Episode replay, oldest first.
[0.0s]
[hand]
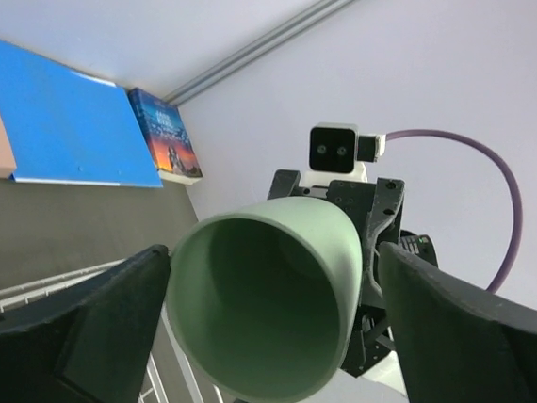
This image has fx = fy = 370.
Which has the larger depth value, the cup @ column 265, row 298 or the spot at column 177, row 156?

the spot at column 177, row 156

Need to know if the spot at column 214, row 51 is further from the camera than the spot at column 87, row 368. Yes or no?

yes

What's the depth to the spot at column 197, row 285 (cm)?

17.2 centimeters

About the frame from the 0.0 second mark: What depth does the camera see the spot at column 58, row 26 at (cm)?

58.5 centimeters

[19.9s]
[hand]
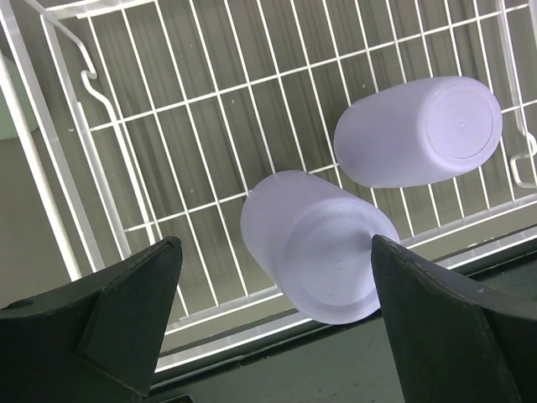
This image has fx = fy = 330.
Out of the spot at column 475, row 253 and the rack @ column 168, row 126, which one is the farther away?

the rack @ column 168, row 126

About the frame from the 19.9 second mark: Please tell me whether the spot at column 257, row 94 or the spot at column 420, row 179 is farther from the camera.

the spot at column 257, row 94

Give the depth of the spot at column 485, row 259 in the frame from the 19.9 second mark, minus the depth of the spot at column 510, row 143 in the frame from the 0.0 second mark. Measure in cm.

-35.2 centimeters

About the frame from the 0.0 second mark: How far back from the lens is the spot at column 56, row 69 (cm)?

63.3 centimeters

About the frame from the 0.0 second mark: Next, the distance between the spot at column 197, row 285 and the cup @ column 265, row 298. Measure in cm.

4.8 centimeters

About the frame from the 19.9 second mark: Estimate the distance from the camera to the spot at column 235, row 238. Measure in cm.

31.5 centimeters

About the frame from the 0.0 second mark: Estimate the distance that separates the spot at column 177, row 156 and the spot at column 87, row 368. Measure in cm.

79.8 centimeters

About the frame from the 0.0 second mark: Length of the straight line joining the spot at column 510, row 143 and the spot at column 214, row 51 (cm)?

65.0 centimeters

